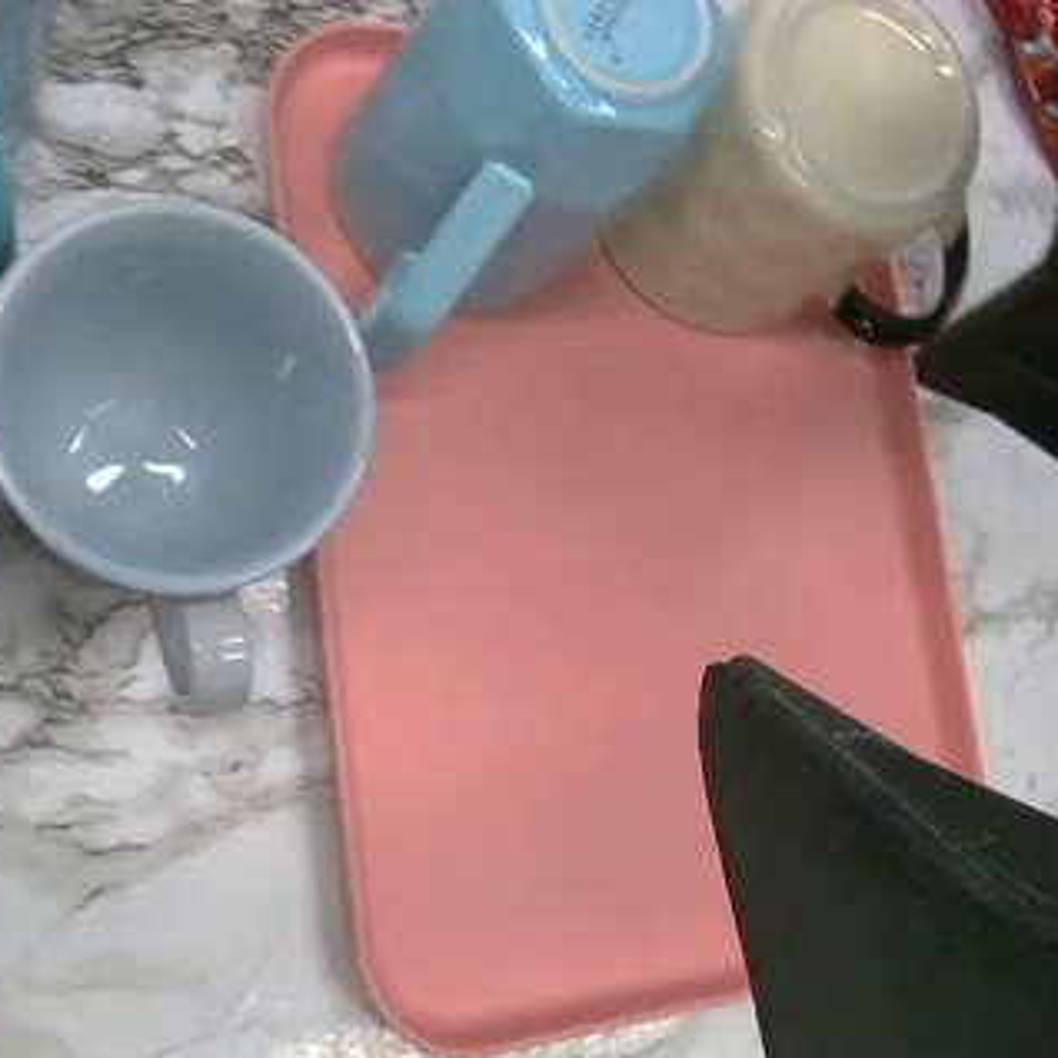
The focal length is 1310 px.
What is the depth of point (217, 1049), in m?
0.349
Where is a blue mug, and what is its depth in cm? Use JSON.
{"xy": [550, 88], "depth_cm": 30.4}
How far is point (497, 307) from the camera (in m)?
0.399
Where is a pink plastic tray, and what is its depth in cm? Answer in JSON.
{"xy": [617, 497], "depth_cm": 41.3}
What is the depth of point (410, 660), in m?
0.382
